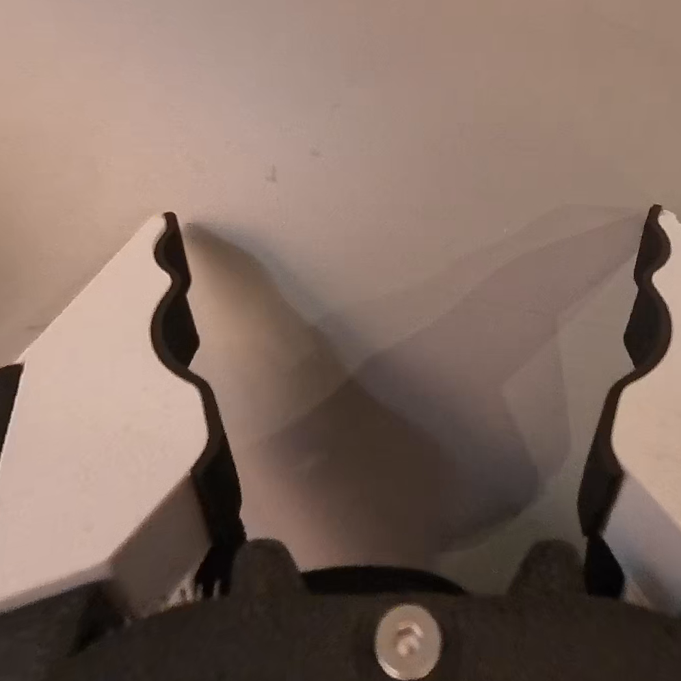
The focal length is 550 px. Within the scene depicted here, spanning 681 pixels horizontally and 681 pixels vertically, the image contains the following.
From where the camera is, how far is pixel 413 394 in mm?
150

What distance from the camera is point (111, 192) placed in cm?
15.8

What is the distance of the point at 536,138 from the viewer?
13.6 cm

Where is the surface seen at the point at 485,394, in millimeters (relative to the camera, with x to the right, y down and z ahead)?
(39, 13, 146)

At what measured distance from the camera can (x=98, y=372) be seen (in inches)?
3.51

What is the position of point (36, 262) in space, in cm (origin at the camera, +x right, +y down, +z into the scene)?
(-8.2, -2.4, 16.3)

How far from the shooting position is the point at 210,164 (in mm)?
152

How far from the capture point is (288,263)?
0.152 metres

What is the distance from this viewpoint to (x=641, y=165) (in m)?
0.132

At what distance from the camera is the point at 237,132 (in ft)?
0.492

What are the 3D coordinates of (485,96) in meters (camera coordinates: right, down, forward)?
(0.040, -0.067, 0.137)

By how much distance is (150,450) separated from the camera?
7.7cm

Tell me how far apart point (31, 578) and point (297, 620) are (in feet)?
0.099
